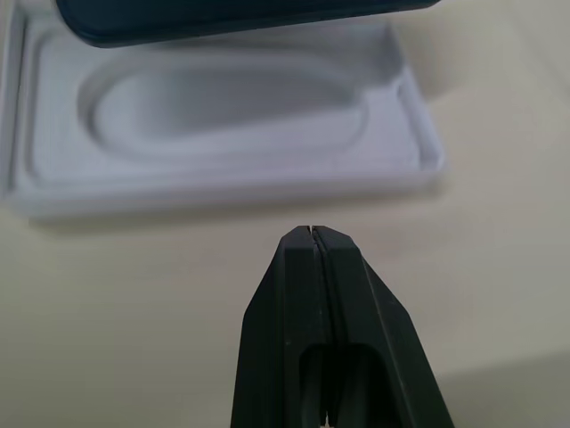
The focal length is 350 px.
[INFO] real distance the spot at pixel [294, 259] to the spot at pixel [335, 280]: 1.0 centimeters.
[INFO] the spot at pixel [309, 316] depth from viewpoint: 6.1 centimeters.
[INFO] the spot at pixel [288, 274] depth: 7.0 centimeters.
[INFO] lens-to-spot at pixel [294, 259] distance: 7.4 centimeters.
[INFO] the spot at pixel [287, 285] ↔ the spot at pixel [297, 305] distance: 0.5 centimeters.
[INFO] camera-to-spot at pixel [387, 331] distance: 6.1 centimeters.
